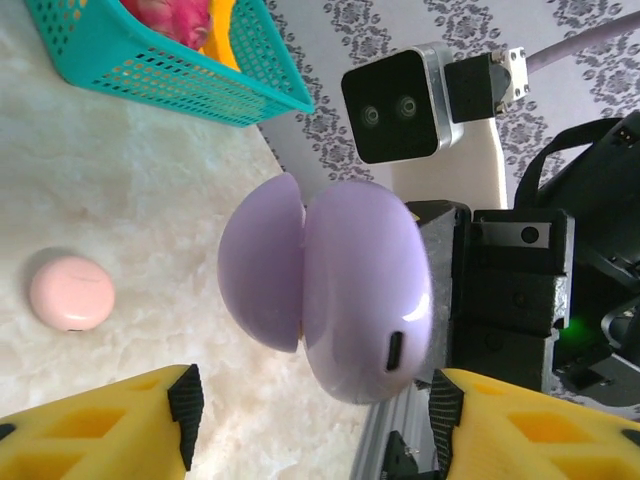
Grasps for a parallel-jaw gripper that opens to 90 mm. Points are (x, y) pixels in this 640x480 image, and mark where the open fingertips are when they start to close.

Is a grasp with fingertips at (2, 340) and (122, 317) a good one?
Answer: No

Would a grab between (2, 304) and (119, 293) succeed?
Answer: Yes

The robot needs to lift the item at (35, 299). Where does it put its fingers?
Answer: [[30, 253], [104, 339]]

